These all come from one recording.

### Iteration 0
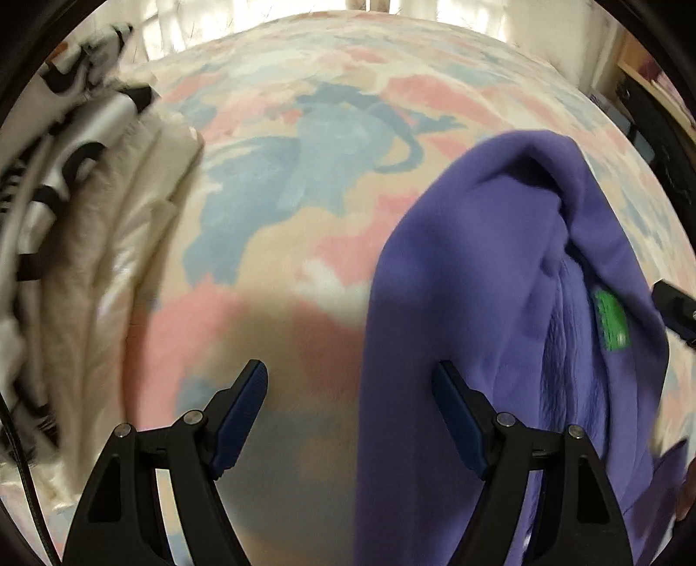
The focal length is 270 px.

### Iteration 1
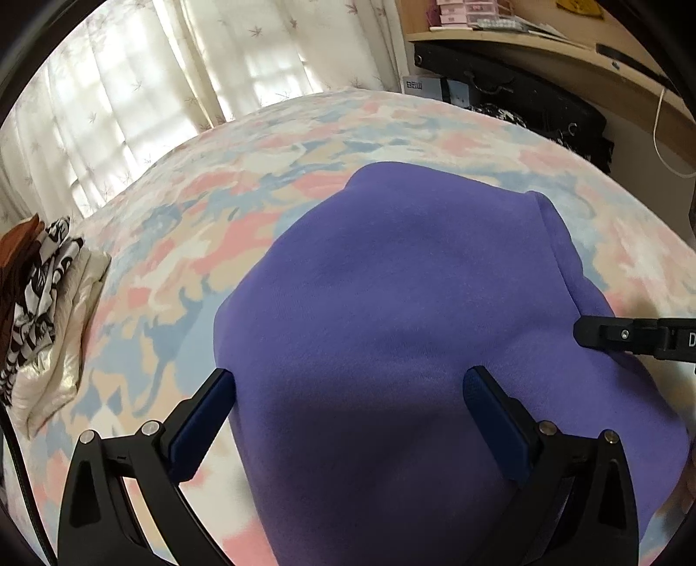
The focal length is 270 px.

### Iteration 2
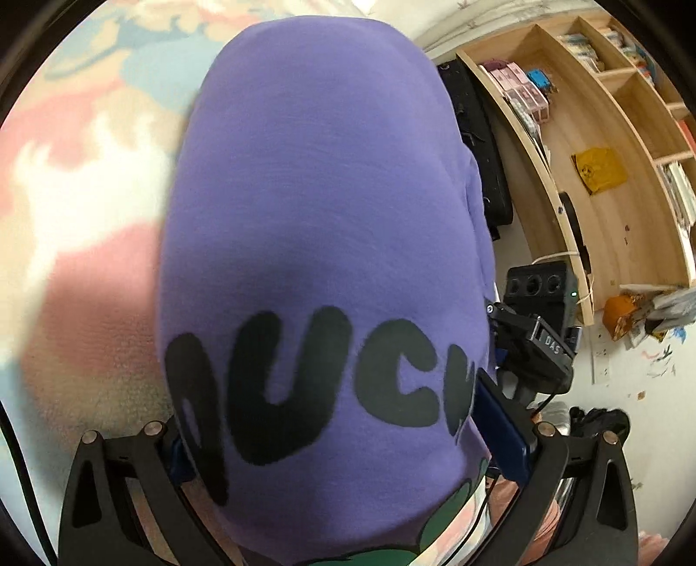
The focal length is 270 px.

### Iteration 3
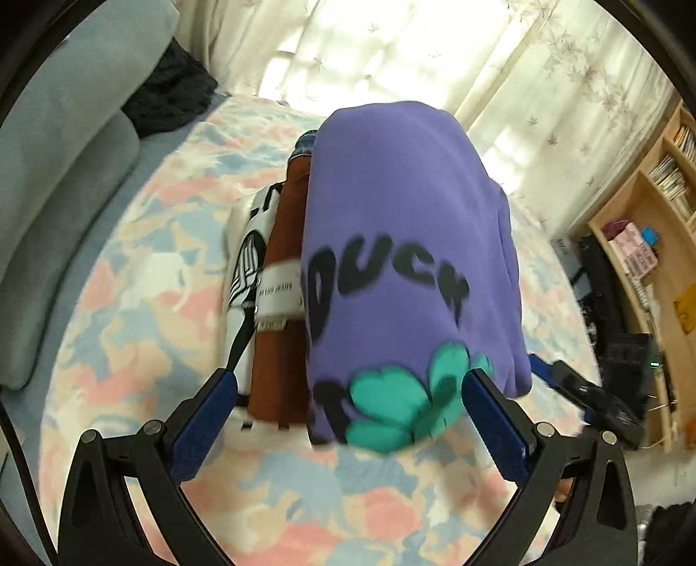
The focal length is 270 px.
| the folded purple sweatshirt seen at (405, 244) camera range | 12.9 centimetres. |
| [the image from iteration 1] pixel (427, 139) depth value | 38.3 centimetres. |
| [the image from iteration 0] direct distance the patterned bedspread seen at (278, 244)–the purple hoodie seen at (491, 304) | 11.0 centimetres. |
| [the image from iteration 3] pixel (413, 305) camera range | 11.8 centimetres. |
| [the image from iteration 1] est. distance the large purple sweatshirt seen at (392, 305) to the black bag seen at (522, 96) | 89.7 centimetres. |
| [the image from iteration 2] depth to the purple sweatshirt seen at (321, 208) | 6.9 centimetres. |
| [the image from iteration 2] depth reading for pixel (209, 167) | 6.9 centimetres. |
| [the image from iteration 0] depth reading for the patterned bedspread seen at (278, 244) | 14.1 centimetres. |
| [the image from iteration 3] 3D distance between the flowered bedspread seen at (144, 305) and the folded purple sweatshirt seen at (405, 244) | 37.1 centimetres. |
